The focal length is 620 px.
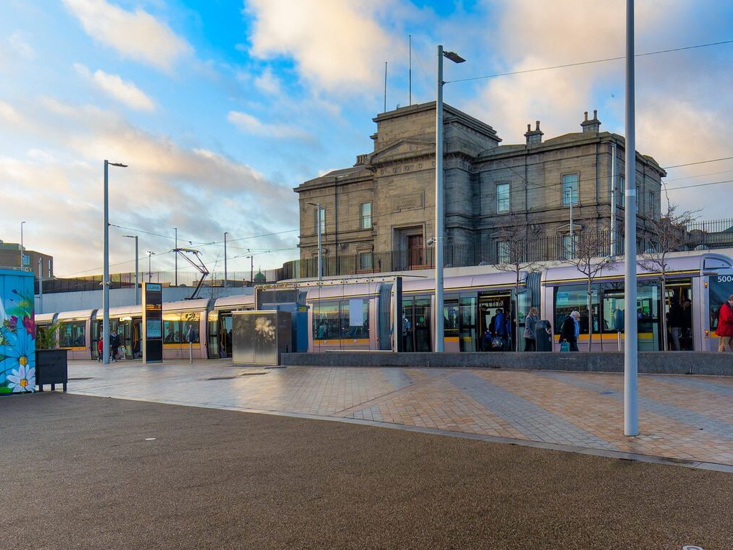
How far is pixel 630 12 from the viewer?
888 centimetres

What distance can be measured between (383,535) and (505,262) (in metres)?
31.3

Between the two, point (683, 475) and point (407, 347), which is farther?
point (407, 347)

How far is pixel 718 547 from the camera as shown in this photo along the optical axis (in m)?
4.38

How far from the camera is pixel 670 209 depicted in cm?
2688

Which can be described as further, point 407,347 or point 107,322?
point 107,322

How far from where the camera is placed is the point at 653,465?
268 inches

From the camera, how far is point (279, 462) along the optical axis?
7550 millimetres

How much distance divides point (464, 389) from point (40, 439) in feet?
26.7

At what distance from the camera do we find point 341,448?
26.8 feet

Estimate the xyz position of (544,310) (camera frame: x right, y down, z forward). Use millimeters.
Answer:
(6370, 1279, 21592)

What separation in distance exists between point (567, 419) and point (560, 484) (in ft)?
12.6

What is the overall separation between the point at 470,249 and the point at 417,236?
4.92m

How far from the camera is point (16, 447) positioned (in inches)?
367

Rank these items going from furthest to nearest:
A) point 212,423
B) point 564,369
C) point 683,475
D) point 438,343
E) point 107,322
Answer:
1. point 107,322
2. point 438,343
3. point 564,369
4. point 212,423
5. point 683,475

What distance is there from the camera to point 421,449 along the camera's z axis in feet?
26.0

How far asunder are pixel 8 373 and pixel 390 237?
3733 centimetres

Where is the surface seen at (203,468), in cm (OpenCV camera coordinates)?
(-186, 223, 739)

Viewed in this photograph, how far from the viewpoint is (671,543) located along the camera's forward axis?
4.49 m

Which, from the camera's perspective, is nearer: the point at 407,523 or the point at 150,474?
the point at 407,523

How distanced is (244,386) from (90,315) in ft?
86.8

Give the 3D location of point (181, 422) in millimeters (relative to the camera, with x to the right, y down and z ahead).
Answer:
(-3159, 2534, 11083)

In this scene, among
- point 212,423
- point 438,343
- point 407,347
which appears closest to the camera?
point 212,423
